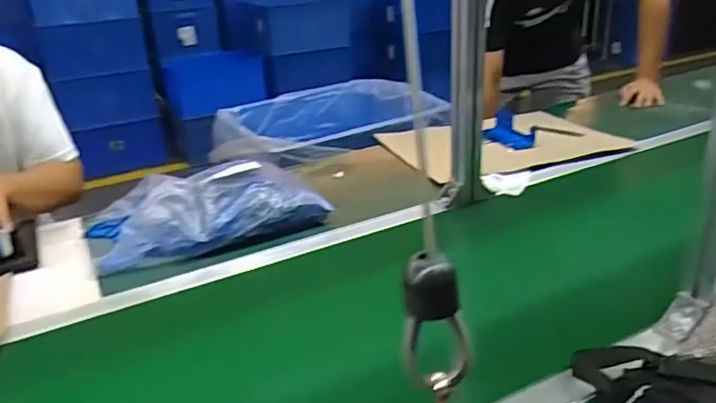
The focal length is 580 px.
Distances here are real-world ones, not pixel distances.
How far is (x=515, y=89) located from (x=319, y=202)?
4.162 feet

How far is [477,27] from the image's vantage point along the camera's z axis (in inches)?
36.34

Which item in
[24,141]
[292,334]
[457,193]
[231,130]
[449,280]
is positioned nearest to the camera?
[449,280]

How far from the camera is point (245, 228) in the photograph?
93.2 centimetres

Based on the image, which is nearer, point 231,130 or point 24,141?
point 24,141

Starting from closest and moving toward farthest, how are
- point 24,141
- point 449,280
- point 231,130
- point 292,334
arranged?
point 449,280, point 292,334, point 24,141, point 231,130

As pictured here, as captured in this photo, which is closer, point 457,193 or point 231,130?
point 457,193

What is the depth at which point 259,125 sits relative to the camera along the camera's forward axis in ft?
5.639

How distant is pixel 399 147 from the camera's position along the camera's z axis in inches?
53.09

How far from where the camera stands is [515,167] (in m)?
1.172

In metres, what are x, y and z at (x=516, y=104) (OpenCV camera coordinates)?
(0.544, -0.334, 2.002)

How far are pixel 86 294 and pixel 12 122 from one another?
483mm

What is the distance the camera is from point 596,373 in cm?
59.0

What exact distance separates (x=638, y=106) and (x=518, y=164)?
0.606m

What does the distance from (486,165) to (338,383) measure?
55.4 centimetres

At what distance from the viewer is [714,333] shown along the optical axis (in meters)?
0.621

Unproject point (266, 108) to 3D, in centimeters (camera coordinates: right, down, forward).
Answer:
(-27.0, -27.5, 172.8)

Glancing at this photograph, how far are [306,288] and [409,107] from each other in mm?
981

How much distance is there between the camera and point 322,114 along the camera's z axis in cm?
180.8

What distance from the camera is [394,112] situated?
180.5cm

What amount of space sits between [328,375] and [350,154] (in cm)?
56.8

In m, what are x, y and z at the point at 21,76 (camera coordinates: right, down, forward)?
(-0.645, -0.239, 1.119)
